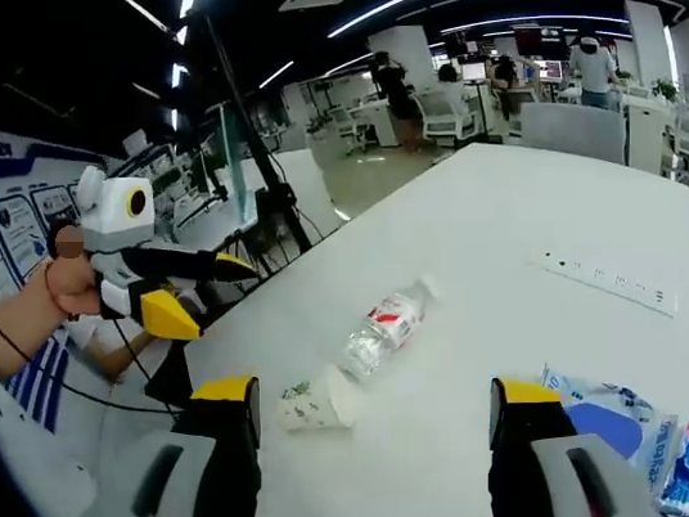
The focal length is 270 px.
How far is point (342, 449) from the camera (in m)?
0.26
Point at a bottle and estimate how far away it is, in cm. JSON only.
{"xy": [396, 318], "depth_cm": 33.6}
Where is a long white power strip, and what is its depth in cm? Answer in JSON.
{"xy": [588, 273], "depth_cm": 33.2}
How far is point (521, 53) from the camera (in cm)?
205.0
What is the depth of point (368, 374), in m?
0.34
